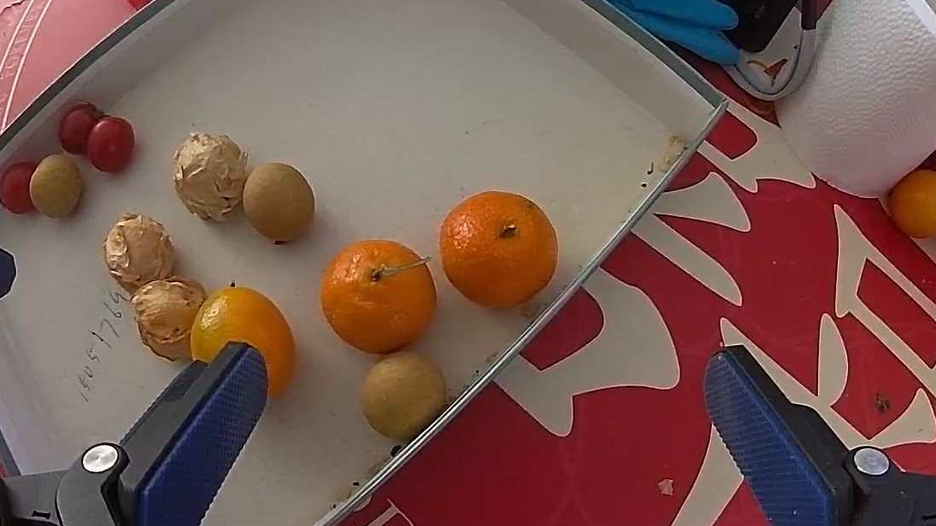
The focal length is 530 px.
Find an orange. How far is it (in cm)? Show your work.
Position in the image: (499, 245)
Opposite edges: (439, 249), (557, 249)
Size in the image = 557 - 439 = 118 px
Real size ≈ 3.6 cm
Distance from the camera = focal length × real size / size in the image = 530 × 3.6 / 118 = 16.2 cm
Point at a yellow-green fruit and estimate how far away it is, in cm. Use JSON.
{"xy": [403, 395], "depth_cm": 14.2}
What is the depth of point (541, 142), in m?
0.205
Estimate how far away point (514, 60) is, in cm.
22.1
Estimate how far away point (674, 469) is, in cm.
15.6
